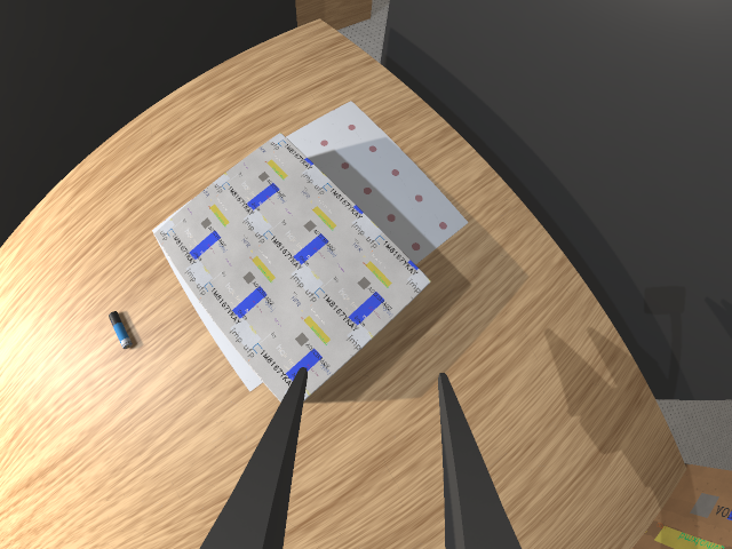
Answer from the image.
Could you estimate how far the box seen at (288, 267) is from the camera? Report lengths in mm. 323
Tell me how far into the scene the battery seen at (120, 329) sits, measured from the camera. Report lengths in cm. 34.5
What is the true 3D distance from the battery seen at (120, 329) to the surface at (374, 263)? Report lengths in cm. 32.8
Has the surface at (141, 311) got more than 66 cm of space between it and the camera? No
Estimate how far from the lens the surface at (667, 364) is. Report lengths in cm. 53.2
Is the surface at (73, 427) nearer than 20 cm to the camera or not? No
